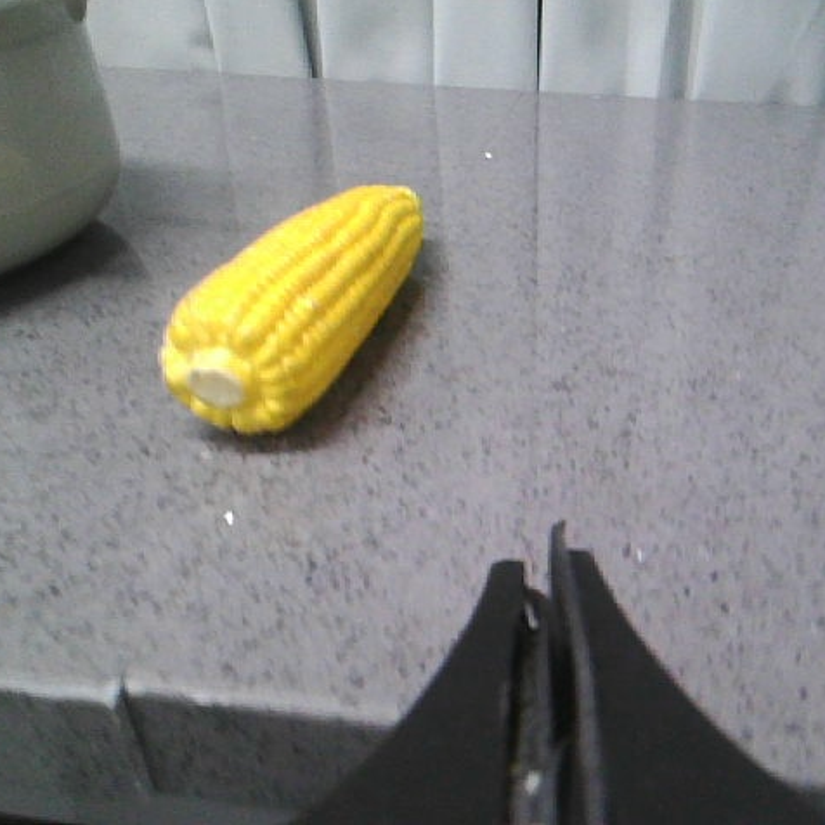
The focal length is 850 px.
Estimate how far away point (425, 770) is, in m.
0.07
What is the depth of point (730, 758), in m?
0.07
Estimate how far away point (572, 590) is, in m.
0.10
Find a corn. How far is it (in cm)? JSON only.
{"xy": [266, 331], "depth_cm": 25.4}
